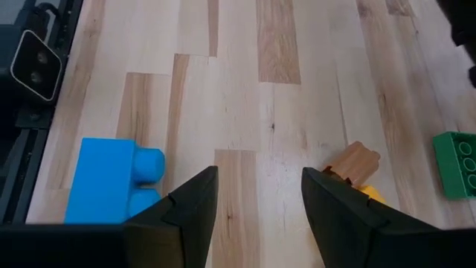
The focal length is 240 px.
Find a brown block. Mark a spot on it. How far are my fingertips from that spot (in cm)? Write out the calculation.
Where the fingertips would meet: pixel (261, 175), depth ≈ 10.9 cm
Brown block: pixel (354, 164), depth ≈ 20.4 cm
Ahead = object depth - fingertip depth = 20.4 - 10.9 = 9.5 cm
Right of the fingertips ≈ 8.8 cm
Down from the fingertips ≈ 0.7 cm
Total distance = √(ahead² + right² + down²) = √(9.5² + 8.8² + 0.7²) = 13.0 cm
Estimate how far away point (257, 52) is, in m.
0.263
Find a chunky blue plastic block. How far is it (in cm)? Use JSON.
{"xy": [120, 164], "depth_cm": 17.5}
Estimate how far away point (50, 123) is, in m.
0.208
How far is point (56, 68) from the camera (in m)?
0.207
